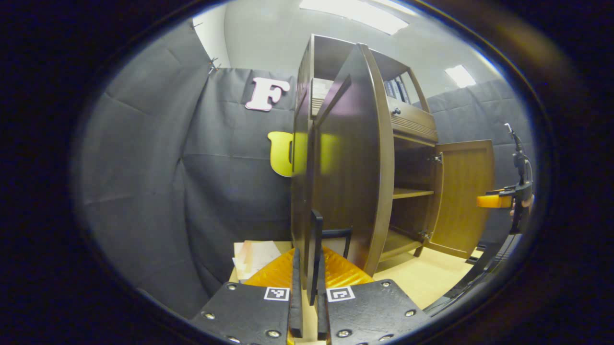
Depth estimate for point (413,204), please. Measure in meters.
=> roughly 0.657 meters
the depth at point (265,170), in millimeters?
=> roughly 879 millimeters
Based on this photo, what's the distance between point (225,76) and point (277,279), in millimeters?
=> roughly 1319 millimeters
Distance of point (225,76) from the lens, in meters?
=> roughly 0.803 meters
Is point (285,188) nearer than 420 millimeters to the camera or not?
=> no
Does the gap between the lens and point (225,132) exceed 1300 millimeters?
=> no
